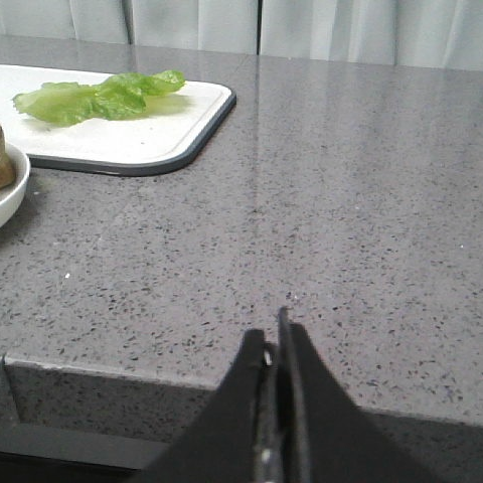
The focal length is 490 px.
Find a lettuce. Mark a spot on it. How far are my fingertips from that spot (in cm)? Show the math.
Where the fingertips would meet: pixel (279, 365), depth ≈ 11.7 cm
Lettuce: pixel (62, 103), depth ≈ 42.3 cm
Forward = object depth - fingertip depth = 42.3 - 11.7 = 30.6 cm
Right of the fingertips ≈ -17.6 cm
Down from the fingertips ≈ -13.9 cm
Distance = sqrt(forward^2 + right^2 + down^2) = sqrt(30.6^2 + (-17.6)^2 + (-13.9)^2) = 37.9 cm
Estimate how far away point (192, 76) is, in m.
0.61
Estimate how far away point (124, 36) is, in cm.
75.3
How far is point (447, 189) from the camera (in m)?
0.36
